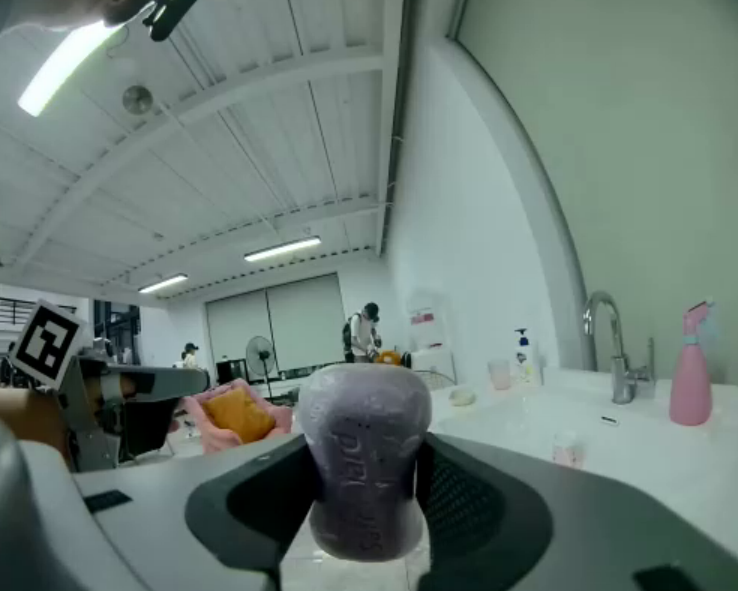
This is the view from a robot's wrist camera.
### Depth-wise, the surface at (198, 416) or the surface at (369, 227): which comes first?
the surface at (198, 416)

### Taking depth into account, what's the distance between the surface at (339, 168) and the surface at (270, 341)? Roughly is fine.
3.9 meters

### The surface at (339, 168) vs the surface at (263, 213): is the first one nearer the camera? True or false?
true

